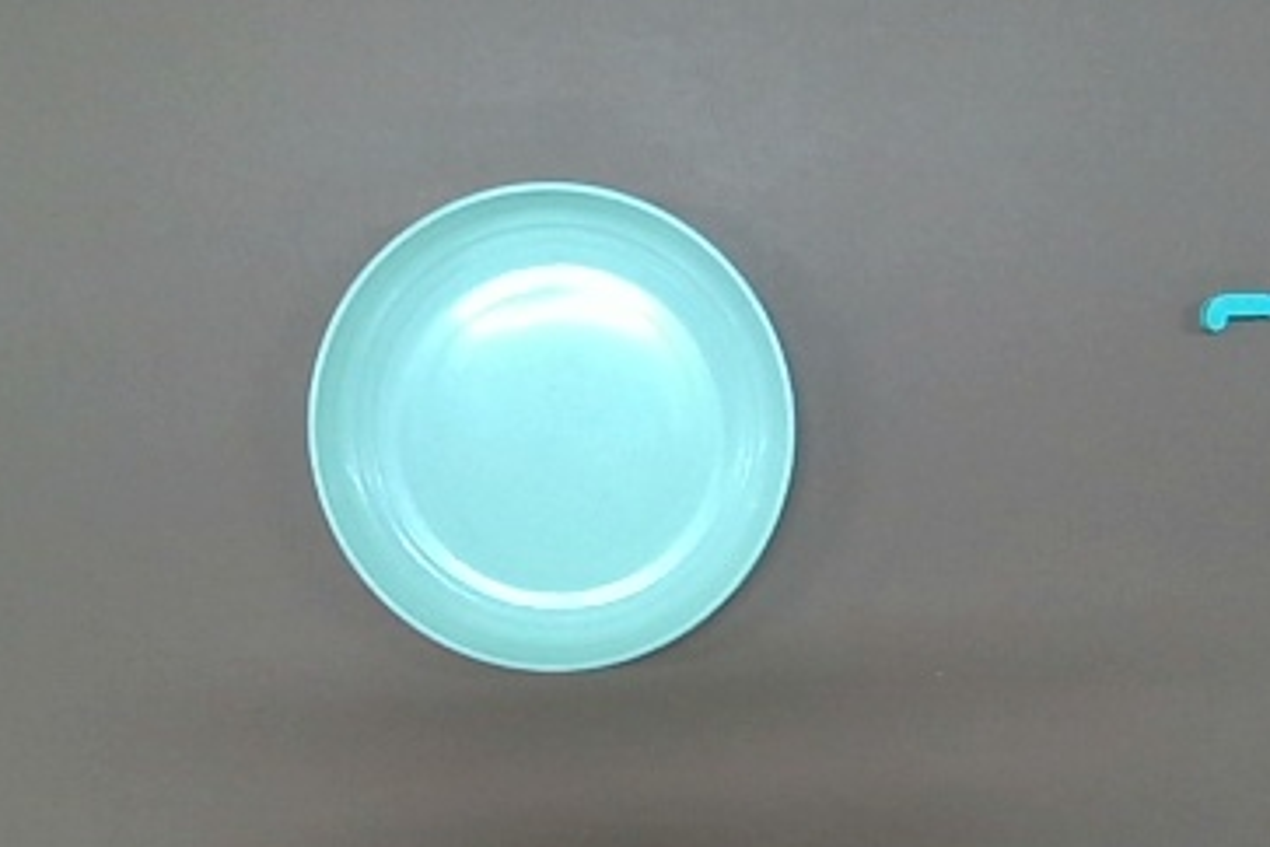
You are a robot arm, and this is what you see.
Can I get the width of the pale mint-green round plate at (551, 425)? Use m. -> Around 0.197 meters, I'd say.
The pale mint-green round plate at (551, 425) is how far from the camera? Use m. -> It's roughly 0.571 meters from the lens.
